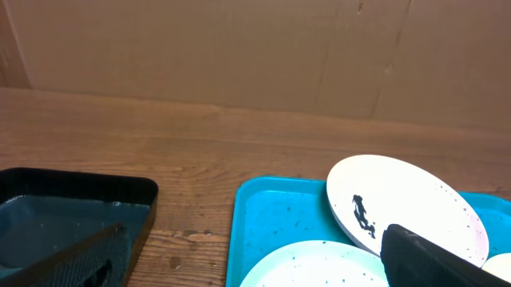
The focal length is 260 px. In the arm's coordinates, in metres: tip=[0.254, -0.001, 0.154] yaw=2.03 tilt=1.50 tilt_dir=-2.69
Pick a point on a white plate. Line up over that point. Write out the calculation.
White plate: at (380, 188)
Spot straight below the gripper: below the image
Gap right in the image ≈ 0.195 m
Gap up in the image ≈ 0.220 m
Image right, in the arm's axes = (cos(yaw), sin(yaw)) = (cos(2.03), sin(2.03)) = (-0.443, 0.896)
Image up, in the arm's axes = (-sin(yaw), cos(yaw)) = (-0.896, -0.443)
Move = gap right × image right + gap up × image up = 0.195 × (-0.443, 0.896) + 0.220 × (-0.896, -0.443) = (-0.284, 0.077) m
New position = tip + move = (0.254, -0.001) + (-0.284, 0.077) = (-0.030, 0.076) m
Length of the move = √((-0.284)² + 0.077²) = 0.294 m
Lined up before the move (within 0.02 m)? 0.294 ≥ 0.02, so no
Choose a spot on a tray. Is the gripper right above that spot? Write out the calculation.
Tray: at (283, 216)
Spot straight below the gripper: below the image
Gap right in the image ≈ 0.052 m
Gap up in the image ≈ 0.169 m
Image right, in the arm's axes = (cos(yaw), sin(yaw)) = (cos(2.03), sin(2.03)) = (-0.443, 0.896)
Image up, in the arm's axes = (-sin(yaw), cos(yaw)) = (-0.896, -0.443)
Move = gap right × image right + gap up × image up = 0.052 × (-0.443, 0.896) + 0.169 × (-0.896, -0.443) = (-0.174, -0.028) m
New position = tip + move = (0.254, -0.001) + (-0.174, -0.028) = (0.080, -0.029) m
Length of the move = √((-0.174)² + (-0.028)²) = 0.176 m
Lined up (within 0.02 m)? 0.176 ≥ 0.02, so no
